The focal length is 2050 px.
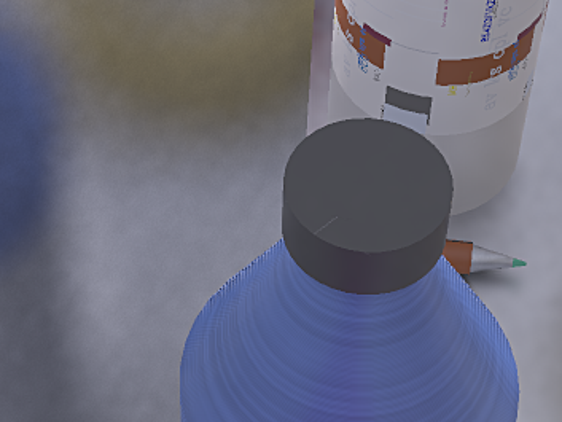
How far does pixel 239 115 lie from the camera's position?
46.1 cm

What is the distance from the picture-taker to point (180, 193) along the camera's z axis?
0.454m

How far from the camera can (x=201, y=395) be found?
1.331ft

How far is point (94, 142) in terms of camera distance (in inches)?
15.88

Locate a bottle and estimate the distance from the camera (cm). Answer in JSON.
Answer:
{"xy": [349, 370], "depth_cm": 38.1}

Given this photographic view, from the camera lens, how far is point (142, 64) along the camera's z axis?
15.93 inches

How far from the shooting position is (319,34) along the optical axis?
67.1 cm

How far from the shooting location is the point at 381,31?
1.866 ft
